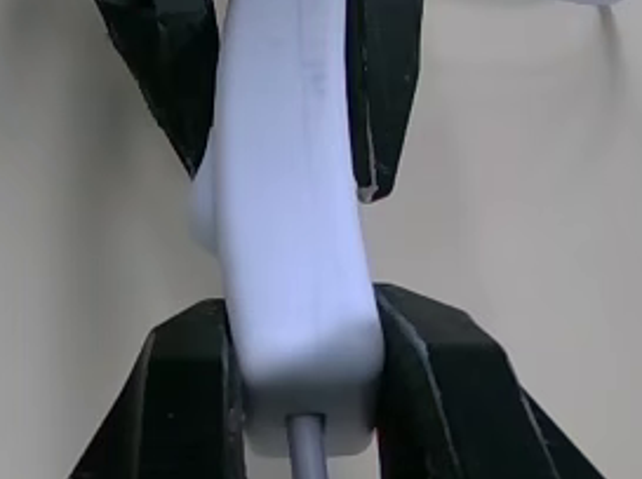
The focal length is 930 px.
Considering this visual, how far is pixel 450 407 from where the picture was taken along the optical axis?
74 millimetres

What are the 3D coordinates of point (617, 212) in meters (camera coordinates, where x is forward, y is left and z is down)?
(0.216, -0.065, -0.006)

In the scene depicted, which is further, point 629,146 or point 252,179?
point 629,146

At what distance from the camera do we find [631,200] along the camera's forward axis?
0.719 feet

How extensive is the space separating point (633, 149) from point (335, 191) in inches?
6.09

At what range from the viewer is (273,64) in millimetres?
101

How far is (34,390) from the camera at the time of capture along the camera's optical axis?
15.1cm

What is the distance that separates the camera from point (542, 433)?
7.4cm

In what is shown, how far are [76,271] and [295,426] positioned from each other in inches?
3.54

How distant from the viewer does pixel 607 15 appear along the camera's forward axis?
0.251m

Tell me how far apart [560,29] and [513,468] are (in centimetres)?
19.0

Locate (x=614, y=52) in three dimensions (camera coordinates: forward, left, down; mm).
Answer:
(243, -73, -47)

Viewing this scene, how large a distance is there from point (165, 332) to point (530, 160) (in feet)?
0.479

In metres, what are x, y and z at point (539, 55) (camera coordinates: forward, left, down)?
(0.233, -0.052, -0.045)

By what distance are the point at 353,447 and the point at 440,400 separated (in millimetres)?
19

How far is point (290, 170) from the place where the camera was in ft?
0.302

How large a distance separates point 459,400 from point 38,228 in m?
0.112

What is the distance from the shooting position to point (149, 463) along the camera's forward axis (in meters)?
0.068

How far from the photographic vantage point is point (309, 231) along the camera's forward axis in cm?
8.9

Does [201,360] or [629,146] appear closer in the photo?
[201,360]
